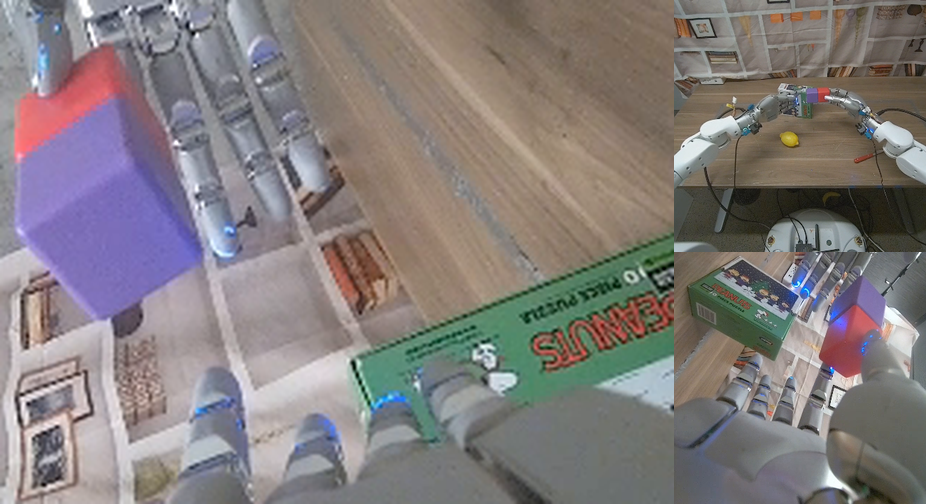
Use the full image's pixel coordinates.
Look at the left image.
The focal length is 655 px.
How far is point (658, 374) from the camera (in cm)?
25.1
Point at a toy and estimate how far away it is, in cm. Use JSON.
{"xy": [104, 194], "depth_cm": 18.6}
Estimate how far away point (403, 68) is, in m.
0.563
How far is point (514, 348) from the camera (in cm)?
26.7
